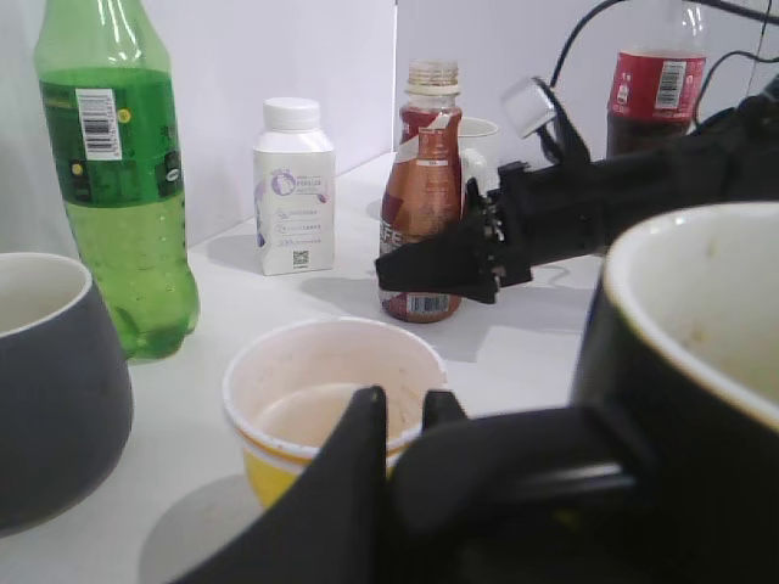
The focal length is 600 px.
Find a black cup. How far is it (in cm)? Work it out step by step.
Location: (66, 398)
Edge pixels: (66, 258), (66, 507)
Span in the image = 507 - 258 = 249 px
True span ≈ 10.3 cm
Distance = focal length * true span / span in the image = 600 * 10.3 / 249 = 24.8 cm
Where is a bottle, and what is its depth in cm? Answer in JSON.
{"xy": [101, 55], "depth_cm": 28.0}
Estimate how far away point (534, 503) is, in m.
0.06
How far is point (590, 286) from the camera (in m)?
0.45
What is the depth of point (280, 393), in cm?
21.9
